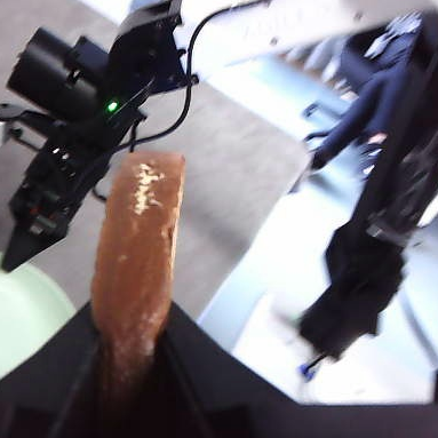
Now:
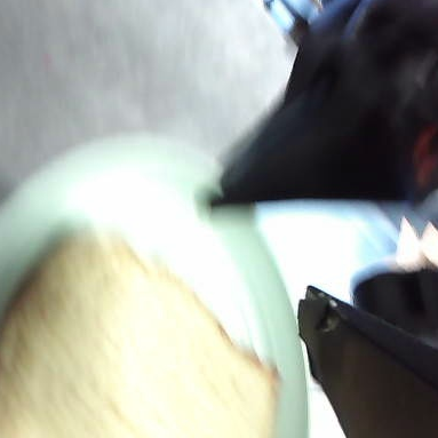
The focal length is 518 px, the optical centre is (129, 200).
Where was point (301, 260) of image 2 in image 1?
[305, 273]
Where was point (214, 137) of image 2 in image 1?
[208, 196]
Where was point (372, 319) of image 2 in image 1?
on the gripper
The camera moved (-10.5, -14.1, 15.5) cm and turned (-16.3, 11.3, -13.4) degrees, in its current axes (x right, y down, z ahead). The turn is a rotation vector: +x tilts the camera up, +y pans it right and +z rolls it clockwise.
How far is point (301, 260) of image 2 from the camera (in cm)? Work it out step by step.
Same point in image 1: (305, 273)
Lens distortion: small
Without the rotation = (305, 273) rotated by (16.3, -11.3, 13.4) degrees = (193, 151)
Shift in y = 151 − 260 = -109 px
Pixels from centre = 151 − 200 = -49 px
Depth = (focal length × move down − pixels from centre × move ahead) ÷ shift = (518 × (-14.1) − (-49) × 15.5) ÷ (-109) = (-7303.8 − (-759.5)) ÷ (-109) = -6544.3 ÷ (-109) = 60.0 cm
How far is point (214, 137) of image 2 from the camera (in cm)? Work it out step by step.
Same point in image 1: (208, 196)
Lens distortion: small
Without the rotation = (208, 196) rotated by (16.3, -11.3, 13.4) degrees = (123, 53)
Shift in x = 123 − 214 = -91 px
Pixels from centre = 123 − 129 = -6 px
Depth = (focal length × move right − pixels from centre × move ahead) ÷ shift = (518 × (-10.5) − (-6) × 15.5) ÷ (-91) = (-5439 − (-93)) ÷ (-91) = -5346 ÷ (-91) = 58.7 cm
